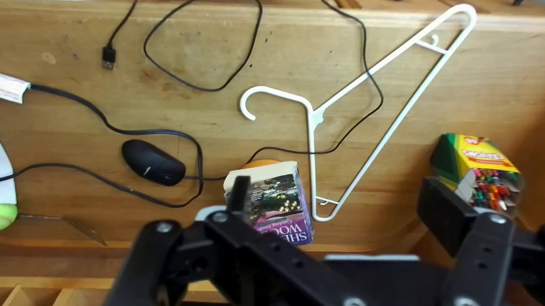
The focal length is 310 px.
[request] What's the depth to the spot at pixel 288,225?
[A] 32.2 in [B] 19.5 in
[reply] [B]
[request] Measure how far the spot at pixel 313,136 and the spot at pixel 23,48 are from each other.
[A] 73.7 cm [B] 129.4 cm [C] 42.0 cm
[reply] [C]
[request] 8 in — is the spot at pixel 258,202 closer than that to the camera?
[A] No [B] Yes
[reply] [A]
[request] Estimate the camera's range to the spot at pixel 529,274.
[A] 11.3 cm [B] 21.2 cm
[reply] [A]
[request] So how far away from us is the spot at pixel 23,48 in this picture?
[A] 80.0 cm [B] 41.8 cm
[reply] [B]
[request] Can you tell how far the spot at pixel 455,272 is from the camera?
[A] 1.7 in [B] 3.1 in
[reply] [B]
